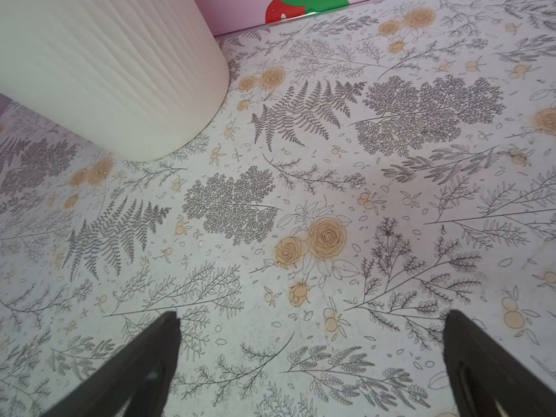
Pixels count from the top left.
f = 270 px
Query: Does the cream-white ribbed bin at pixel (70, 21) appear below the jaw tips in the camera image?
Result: no
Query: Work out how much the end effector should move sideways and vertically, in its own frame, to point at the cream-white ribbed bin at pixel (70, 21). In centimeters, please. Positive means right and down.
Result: [-20.1, -9.2]
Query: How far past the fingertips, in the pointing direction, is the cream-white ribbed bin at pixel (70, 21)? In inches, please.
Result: 7.9
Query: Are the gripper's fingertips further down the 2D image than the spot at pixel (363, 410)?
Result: no
